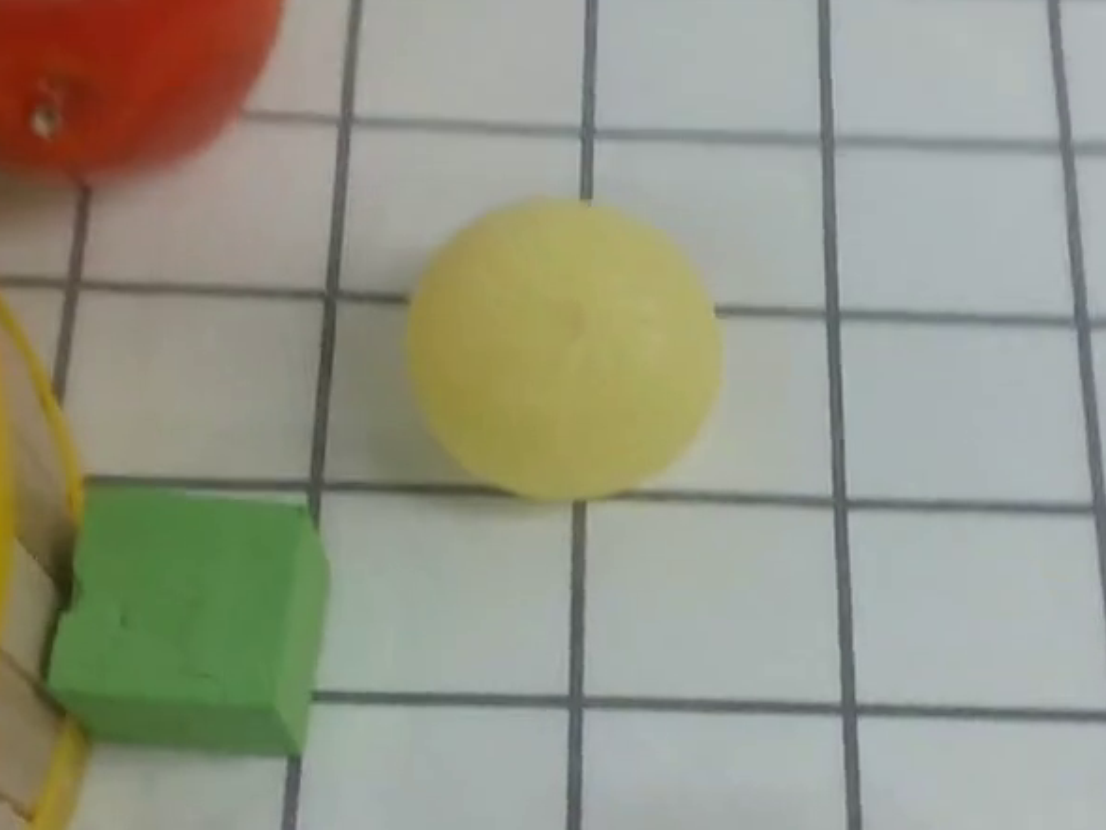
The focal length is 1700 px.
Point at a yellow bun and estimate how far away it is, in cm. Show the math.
Pixel: (564, 323)
Edges: (408, 349), (720, 349)
Size in the image = 720 - 408 = 312 px
Physical size: about 5.5 cm
Depth = focal length * physical size / size in the image = 1700 * 5.5 / 312 = 30.0 cm
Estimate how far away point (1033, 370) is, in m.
0.33
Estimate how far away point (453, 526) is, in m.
0.31
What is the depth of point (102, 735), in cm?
28.9
